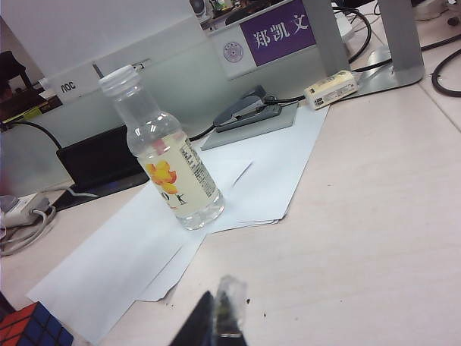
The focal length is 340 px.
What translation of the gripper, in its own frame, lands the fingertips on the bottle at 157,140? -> Left: 9.5 centimeters, down: 9.4 centimeters, forward: 26.9 centimeters
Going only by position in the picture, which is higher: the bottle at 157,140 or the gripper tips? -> The bottle at 157,140
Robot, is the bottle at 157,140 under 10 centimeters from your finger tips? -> No
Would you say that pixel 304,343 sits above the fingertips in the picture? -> No
